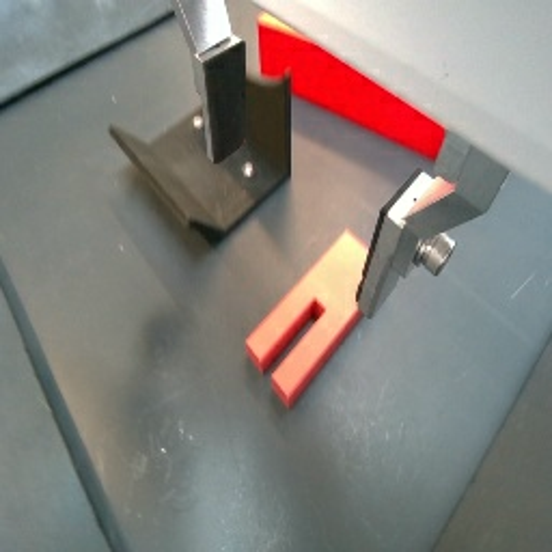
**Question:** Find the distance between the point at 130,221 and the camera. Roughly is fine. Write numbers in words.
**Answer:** two hundred ninety millimetres

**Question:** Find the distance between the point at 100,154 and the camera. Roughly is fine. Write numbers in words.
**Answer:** three hundred thirty-two millimetres

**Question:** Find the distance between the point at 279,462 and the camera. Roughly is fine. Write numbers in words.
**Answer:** one hundred ninety-eight millimetres

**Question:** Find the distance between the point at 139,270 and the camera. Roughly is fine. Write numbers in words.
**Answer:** two hundred sixty-five millimetres

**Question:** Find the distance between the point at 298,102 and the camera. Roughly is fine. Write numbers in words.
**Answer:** three hundred fifty-three millimetres

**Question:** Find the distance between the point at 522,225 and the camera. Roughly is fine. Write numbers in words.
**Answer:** two hundred sixty-six millimetres

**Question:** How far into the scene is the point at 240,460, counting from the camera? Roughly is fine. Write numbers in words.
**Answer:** one hundred ninety-nine millimetres

